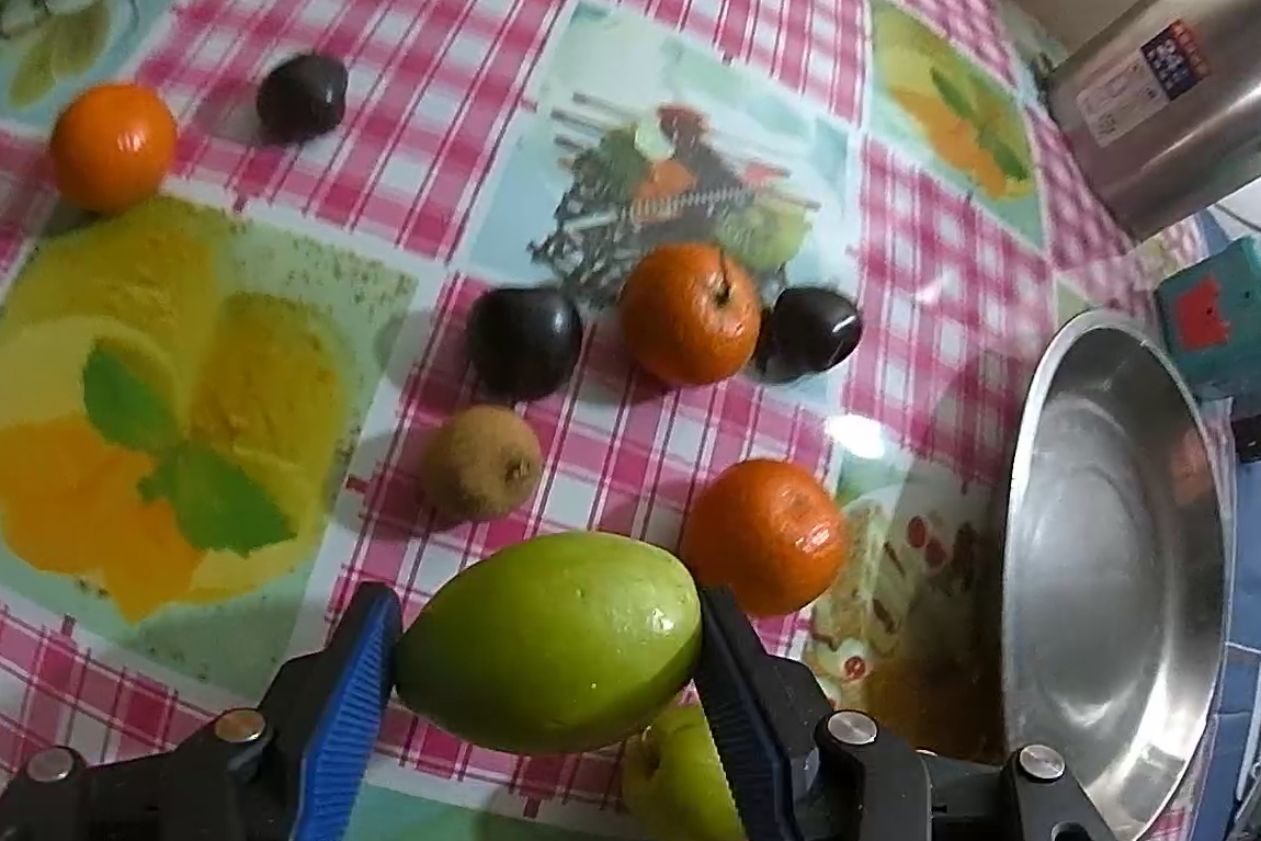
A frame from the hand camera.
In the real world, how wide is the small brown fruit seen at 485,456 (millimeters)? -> 27 mm
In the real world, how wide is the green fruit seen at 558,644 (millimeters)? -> 50 mm
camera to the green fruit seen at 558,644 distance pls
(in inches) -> 3.9 in
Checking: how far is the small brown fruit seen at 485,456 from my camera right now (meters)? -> 0.143 m
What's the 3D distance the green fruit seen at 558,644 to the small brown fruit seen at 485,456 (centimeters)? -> 5.4 cm
